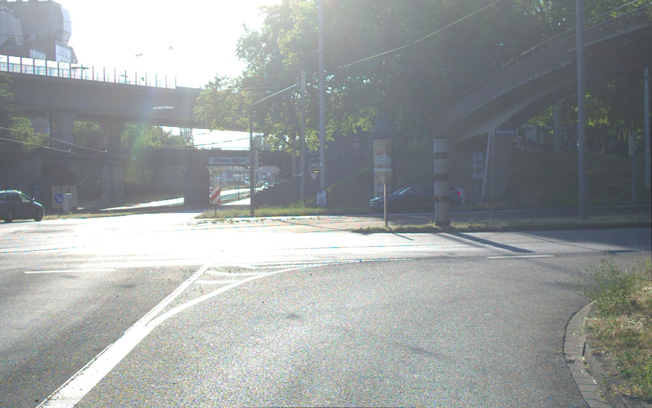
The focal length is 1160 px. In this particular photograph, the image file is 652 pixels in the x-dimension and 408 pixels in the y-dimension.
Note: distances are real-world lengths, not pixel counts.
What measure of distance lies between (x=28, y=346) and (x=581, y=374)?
500cm

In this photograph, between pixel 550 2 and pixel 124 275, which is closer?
pixel 124 275

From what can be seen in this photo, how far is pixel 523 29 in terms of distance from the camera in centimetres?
7719

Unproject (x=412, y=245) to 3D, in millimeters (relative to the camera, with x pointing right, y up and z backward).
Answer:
(1965, -1015, -25919)

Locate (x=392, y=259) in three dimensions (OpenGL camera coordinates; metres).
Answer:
(1.28, -1.11, -21.64)

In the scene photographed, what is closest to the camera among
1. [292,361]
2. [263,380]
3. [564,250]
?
[263,380]

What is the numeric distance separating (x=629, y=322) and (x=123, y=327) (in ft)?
16.8

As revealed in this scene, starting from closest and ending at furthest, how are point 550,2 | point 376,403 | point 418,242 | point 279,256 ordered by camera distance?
point 376,403 < point 279,256 < point 418,242 < point 550,2

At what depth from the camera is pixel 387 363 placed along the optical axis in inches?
385

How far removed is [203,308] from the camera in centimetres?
1379

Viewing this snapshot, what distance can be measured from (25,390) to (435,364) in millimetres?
3361

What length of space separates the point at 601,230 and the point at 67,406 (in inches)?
1026

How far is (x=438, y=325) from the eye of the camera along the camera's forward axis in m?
12.4

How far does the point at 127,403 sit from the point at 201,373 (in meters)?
1.32

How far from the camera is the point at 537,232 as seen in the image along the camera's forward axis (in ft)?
102

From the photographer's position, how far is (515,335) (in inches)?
459

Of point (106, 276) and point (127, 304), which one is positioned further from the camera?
point (106, 276)

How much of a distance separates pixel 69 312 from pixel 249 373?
4.81m

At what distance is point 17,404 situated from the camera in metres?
8.00

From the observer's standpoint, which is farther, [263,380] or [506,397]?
[263,380]

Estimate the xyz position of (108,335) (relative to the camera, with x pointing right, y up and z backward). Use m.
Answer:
(-2.11, -1.32, -11.38)

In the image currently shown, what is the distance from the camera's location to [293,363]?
380 inches

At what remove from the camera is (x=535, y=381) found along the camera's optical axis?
8.99 m
